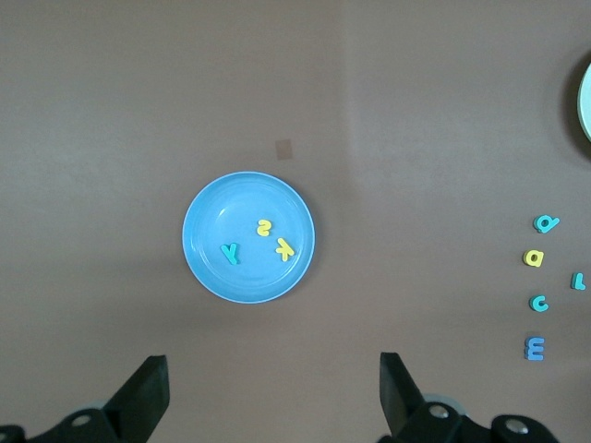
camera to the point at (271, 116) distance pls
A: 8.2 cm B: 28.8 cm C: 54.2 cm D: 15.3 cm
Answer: C: 54.2 cm
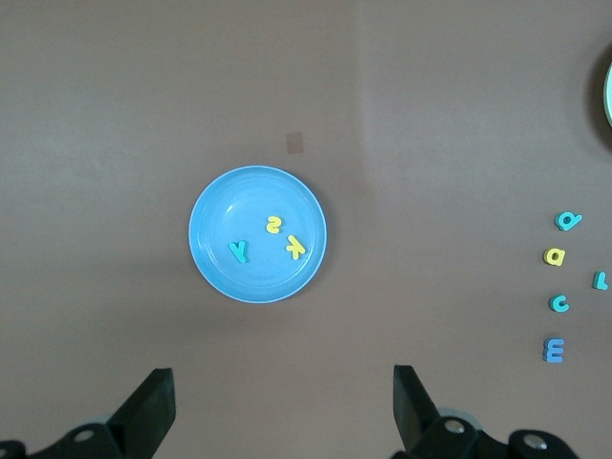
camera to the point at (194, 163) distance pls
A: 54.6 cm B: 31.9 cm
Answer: A: 54.6 cm
